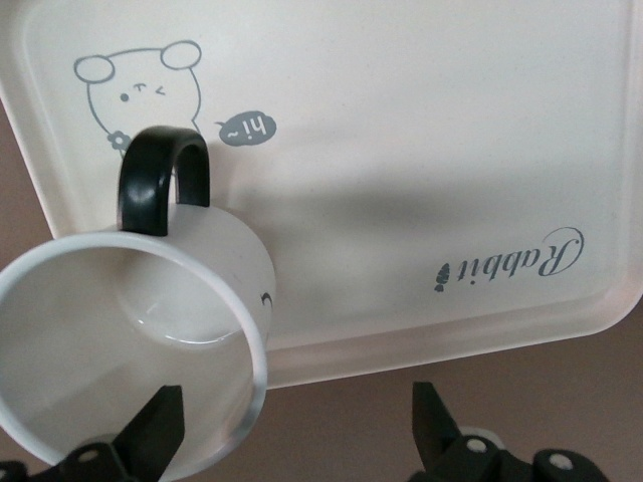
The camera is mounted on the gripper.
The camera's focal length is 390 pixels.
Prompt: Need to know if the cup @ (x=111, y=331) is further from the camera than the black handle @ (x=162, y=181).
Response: Yep

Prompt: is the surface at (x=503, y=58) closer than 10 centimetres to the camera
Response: Nope

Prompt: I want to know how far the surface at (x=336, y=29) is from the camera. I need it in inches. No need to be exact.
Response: 7 inches

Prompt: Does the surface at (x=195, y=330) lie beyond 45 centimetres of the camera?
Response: Nope

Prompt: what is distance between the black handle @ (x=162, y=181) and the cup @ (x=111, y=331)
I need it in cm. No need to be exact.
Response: 9 centimetres

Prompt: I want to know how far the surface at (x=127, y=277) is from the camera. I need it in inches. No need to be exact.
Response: 8 inches

